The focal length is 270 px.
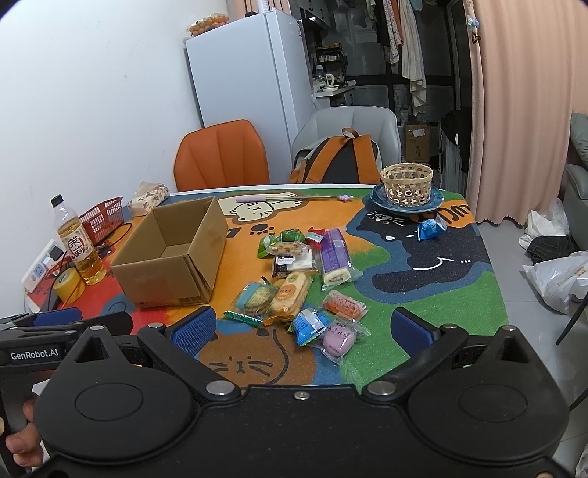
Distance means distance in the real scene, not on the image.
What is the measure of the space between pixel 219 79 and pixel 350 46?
2428mm

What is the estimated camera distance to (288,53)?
3.703 ft

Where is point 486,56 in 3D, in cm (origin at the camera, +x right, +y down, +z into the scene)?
(106.2, -107.0, 103.0)

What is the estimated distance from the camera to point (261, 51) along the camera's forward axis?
1079 millimetres

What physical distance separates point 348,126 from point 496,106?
3.412 ft

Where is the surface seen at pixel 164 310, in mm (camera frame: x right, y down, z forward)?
(-235, 115, 420)

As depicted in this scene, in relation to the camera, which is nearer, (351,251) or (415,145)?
(351,251)

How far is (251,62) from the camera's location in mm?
1122

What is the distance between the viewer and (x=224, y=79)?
3.930 ft

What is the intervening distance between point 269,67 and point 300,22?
639mm

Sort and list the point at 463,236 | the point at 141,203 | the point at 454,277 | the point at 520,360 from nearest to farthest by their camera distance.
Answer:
the point at 520,360 < the point at 454,277 < the point at 463,236 < the point at 141,203

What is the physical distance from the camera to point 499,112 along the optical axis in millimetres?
1199

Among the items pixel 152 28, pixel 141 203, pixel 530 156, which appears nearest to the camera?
pixel 141 203

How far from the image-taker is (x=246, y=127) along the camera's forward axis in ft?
4.142

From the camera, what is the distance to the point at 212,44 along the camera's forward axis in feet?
3.574

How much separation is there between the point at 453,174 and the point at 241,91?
4.960 feet

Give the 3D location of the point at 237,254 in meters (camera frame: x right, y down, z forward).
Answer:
(-0.125, 0.024, 0.527)

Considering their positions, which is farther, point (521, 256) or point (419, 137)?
point (419, 137)

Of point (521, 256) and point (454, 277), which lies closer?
point (454, 277)

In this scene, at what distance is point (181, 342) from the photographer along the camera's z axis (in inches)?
3.82

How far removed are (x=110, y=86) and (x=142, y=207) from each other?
1.996ft

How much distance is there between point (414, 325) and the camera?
4.05 inches

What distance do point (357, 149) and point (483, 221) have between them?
4.532ft
